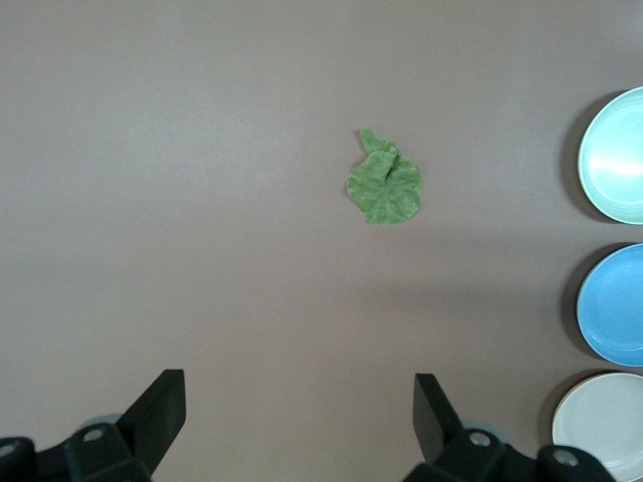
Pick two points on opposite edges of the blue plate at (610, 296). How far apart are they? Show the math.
Actual size ≈ 16.9 cm
Edges: (609, 255), (609, 359)
Size in pixels = 359 - 255 = 104 px
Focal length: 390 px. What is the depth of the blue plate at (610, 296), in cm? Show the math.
Depth = focal length · actual size / size in pixels = 390 · 16.9 / 104 = 63.4 cm
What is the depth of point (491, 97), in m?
0.575
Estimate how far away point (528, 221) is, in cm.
60.1
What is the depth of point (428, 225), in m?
0.605
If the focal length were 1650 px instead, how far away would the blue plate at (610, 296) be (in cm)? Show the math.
Depth = focal length · actual size / size in pixels = 1650 · 16.9 / 104 = 268.1 cm
